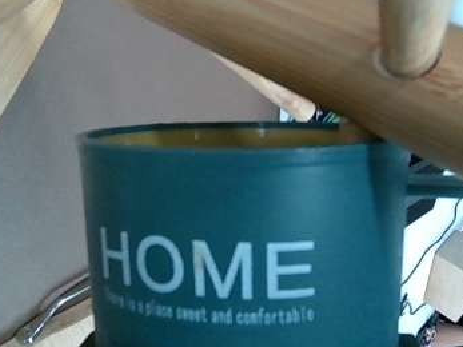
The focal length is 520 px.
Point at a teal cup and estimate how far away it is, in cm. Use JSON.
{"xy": [246, 240], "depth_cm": 9.5}
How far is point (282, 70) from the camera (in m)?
0.109
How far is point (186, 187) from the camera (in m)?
0.094
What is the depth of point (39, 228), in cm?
34.2
